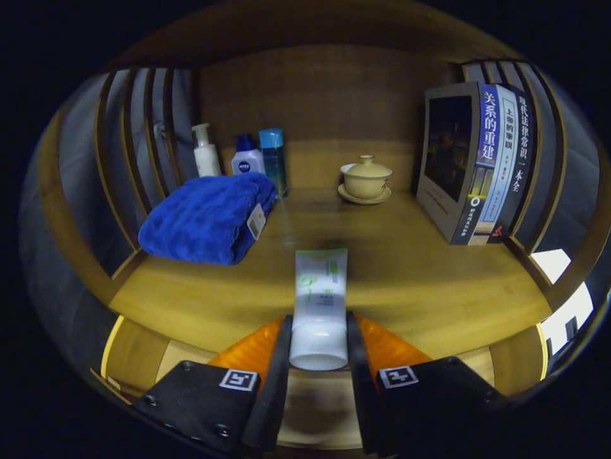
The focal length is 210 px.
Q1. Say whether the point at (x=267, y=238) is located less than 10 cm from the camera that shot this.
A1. No.

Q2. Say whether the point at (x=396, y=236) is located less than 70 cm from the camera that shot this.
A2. Yes.

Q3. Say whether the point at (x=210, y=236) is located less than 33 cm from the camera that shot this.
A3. Yes.

